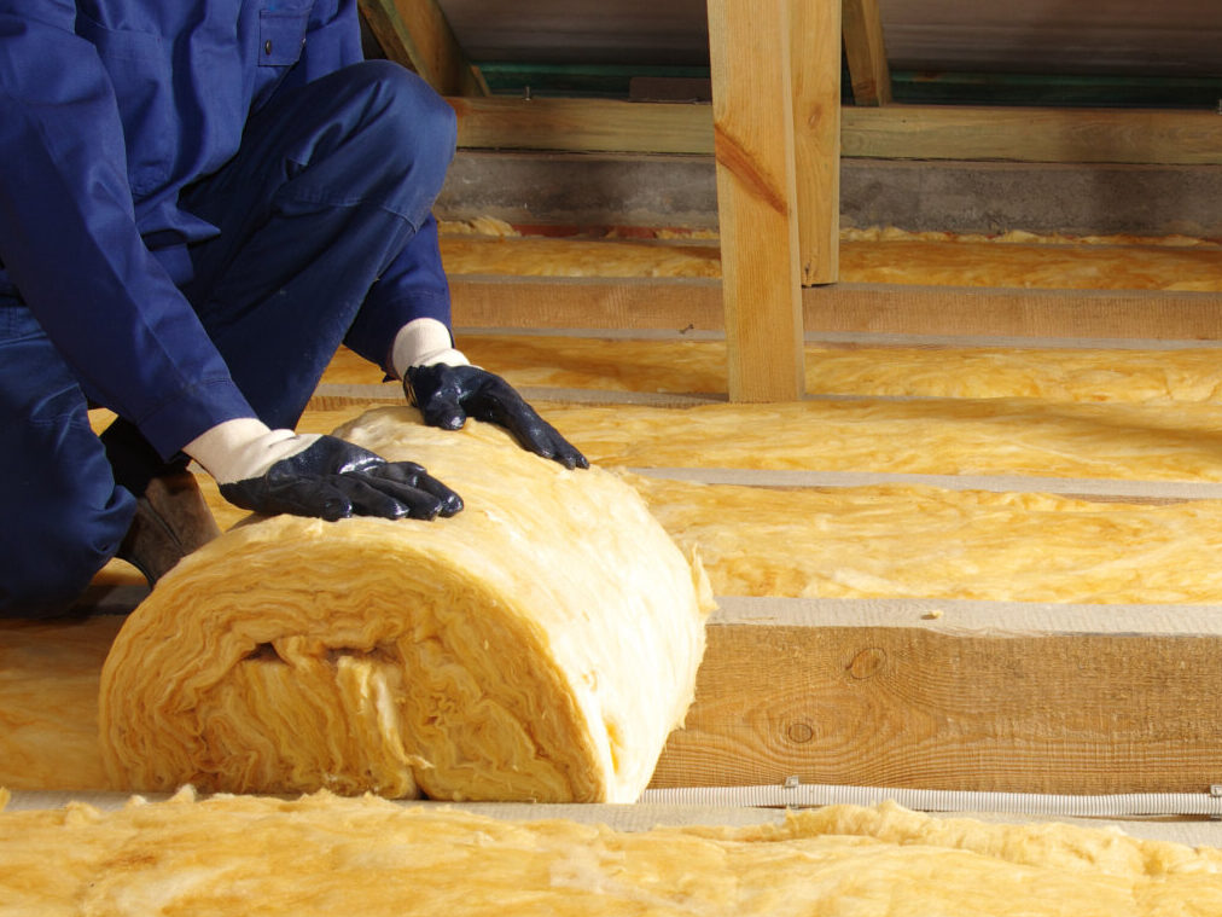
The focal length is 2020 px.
How long is the worker's right glove near 314,474 physically?
Answer:
approximately 23 cm
Can you see whether the dark work boot or the yellow insulation roll is farther from the camera?
Answer:
the dark work boot
Not the pixel distance, the real one: how far is the dark work boot near 167,524 from the worker's right glove near 314,474?
Answer:
approximately 39 cm
